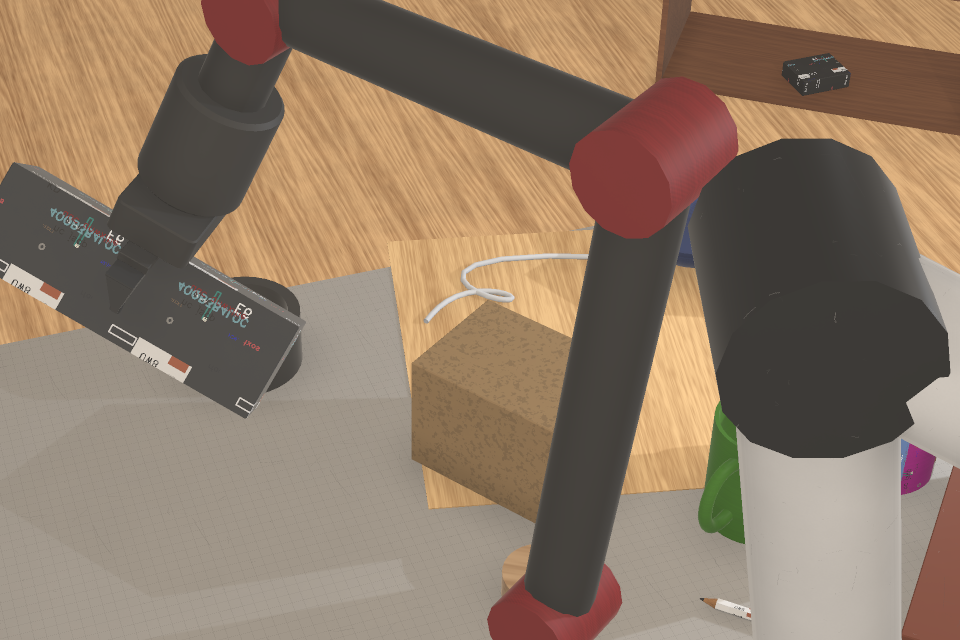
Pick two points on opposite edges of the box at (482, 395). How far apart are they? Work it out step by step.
True size ≈ 14.1 cm
Edge pixels: (464, 486), (500, 305)
Apparent size = √((500 − 464)² + (486 − 305)²) = 185 px
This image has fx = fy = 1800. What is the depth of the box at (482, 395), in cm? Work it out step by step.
Distance from the camera = focal length × true size / apparent size = 1800 × 14.1 / 185 = 137.2 cm
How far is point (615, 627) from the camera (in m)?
1.26
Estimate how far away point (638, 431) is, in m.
1.42
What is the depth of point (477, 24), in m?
3.27
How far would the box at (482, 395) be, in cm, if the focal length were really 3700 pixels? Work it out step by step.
Distance from the camera = focal length × true size / apparent size = 3700 × 14.1 / 185 = 282.0 cm
